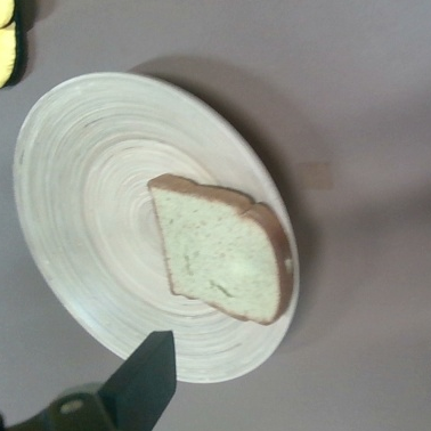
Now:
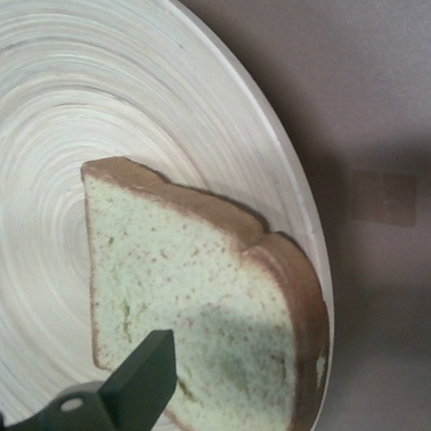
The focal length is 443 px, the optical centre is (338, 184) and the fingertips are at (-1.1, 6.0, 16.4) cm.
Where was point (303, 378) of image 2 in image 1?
[280, 270]
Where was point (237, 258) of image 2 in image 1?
[240, 218]
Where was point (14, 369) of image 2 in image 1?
[122, 309]
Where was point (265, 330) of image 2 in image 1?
[259, 250]
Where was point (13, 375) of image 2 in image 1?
[122, 313]
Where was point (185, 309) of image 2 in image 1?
[219, 249]
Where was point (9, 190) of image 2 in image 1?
[101, 202]
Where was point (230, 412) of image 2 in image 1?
[251, 296]
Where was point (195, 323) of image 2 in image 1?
[226, 255]
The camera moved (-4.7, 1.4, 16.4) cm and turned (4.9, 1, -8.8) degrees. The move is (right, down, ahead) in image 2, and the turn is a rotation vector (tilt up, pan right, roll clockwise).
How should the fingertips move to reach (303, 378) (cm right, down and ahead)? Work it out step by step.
In image 1: (280, 270)
Lens distortion: small
Without the rotation = (280, 270) rotated by (-4.9, -1, 8.8) degrees = (255, 299)
Disparity in y = 299 − 378 = -79 px
Pixels from centre = 299 − 184 = 115 px
Depth = (focal length × move down − pixels from centre × move ahead) ÷ disparity = (443 × 1.4 − 115 × 16.4) ÷ (-79) = (620.2 − 1886) ÷ (-79) = -1265.8 ÷ (-79) = 16.0 cm
Right of the camera = (x − centre x) × depth ÷ focal length = (303 − 338) × 16.0 ÷ 443 = -1.3 cm
Down from the camera = (y − centre y) × depth ÷ focal length = (378 − 184) × 16.0 ÷ 443 = 7.0 cm
Offset = (right, down, depth) − fingertips = (-1.3, 7.0, 16.0) − (-1.1, 6.0, 16.4) = (-0.2, 1.0, -0.4) cm
Would closing now pinch that exact spot? maybe
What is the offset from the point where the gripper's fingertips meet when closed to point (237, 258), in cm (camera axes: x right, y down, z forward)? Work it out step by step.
In image 1: (240, 218)
Lens distortion: small
Without the rotation = (240, 218) rotated by (-4.9, -1, 8.8) degrees = (224, 240)
Disparity in y = 240 − 258 = -18 px
Pixels from centre = 240 − 184 = 56 px
Depth = (focal length × move down − pixels from centre × move ahead) ÷ disparity = (443 × 1.4 − 56 × 16.4) ÷ (-18) = (620.2 − 918.4) ÷ (-18) = -298.2 ÷ (-18) = 16.6 cm
Right of the camera = (x − centre x) × depth ÷ focal length = (237 − 338) × 16.6 ÷ 443 = -3.8 cm
Down from the camera = (y − centre y) × depth ÷ focal length = (258 − 184) × 16.6 ÷ 443 = 2.8 cm
Offset = (right, down, depth) − fingertips = (-3.8, 2.8, 16.6) − (-1.1, 6.0, 16.4) = (-2.7, -3.2, 0.2) cm
Would closing now pinch that exact spot? no
